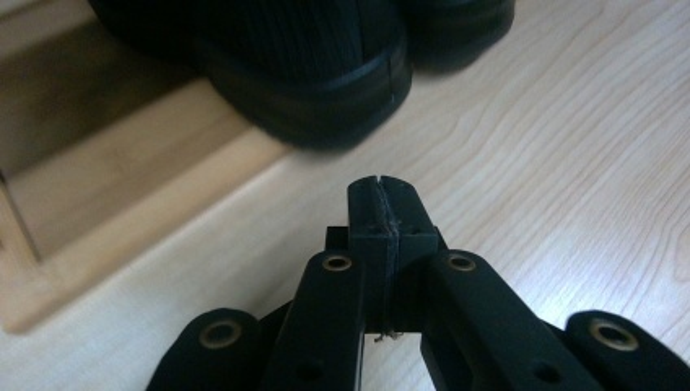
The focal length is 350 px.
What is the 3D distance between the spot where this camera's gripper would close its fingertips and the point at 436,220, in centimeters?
7.6

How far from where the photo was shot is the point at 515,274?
0.545 ft

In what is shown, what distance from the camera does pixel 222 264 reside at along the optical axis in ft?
0.55

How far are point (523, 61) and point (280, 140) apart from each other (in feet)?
0.54

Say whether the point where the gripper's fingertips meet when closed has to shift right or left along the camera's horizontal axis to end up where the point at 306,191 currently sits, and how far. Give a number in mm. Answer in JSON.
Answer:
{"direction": "left", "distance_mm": 30}

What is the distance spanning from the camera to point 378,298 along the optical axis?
0.08 m

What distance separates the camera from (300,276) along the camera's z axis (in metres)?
0.17

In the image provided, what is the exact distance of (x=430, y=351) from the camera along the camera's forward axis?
3.06 inches

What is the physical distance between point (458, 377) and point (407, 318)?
0.067 ft

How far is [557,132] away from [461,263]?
168 mm

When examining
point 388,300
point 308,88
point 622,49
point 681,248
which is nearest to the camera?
point 388,300

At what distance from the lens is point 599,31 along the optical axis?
0.782ft

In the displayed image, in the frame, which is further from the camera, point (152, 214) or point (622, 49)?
point (622, 49)

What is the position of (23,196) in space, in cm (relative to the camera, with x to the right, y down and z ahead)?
(-16.1, 0.0, 17.6)

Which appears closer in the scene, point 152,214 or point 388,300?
point 388,300

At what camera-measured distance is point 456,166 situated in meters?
0.19

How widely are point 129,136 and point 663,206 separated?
0.29 meters

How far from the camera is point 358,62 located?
148 mm

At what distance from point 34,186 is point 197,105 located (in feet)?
0.30

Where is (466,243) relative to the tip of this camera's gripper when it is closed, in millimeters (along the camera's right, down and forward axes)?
(50, 16, 60)

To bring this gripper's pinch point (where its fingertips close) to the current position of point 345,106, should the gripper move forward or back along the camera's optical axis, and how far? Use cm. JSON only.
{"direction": "forward", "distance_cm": 4.4}

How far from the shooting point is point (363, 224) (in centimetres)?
8.5

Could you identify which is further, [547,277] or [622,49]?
[622,49]

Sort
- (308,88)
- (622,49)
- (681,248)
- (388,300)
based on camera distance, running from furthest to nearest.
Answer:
1. (622,49)
2. (681,248)
3. (308,88)
4. (388,300)

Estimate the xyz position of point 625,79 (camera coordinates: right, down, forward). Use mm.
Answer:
(176, -73, 220)

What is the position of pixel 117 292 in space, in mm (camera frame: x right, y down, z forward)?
(-105, 45, 163)

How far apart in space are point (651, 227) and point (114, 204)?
26.9cm
